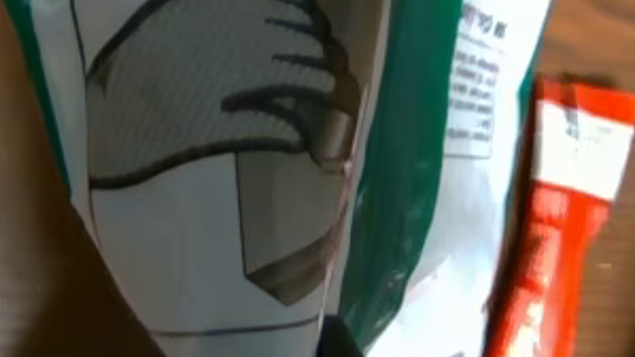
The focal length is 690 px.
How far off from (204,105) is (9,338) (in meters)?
0.130

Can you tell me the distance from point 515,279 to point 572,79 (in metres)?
0.067

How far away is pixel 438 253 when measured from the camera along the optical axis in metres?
0.131

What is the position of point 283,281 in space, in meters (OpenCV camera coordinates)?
(-0.004, 0.011, 0.074)

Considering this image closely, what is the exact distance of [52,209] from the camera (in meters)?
0.176

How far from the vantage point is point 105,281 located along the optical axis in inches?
7.19

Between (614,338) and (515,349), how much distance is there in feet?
0.165

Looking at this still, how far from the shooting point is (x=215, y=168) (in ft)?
0.244

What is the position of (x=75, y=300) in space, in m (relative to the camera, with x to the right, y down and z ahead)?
(-0.063, 0.032, 0.180)

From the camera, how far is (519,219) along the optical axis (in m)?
0.213

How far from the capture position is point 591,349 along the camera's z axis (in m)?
0.237

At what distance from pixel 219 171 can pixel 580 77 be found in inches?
7.15

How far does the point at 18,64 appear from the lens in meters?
0.169

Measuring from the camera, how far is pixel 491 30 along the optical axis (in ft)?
0.431

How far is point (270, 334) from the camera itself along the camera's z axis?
74 mm

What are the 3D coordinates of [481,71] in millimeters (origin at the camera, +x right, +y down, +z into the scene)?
(31, -21, 131)
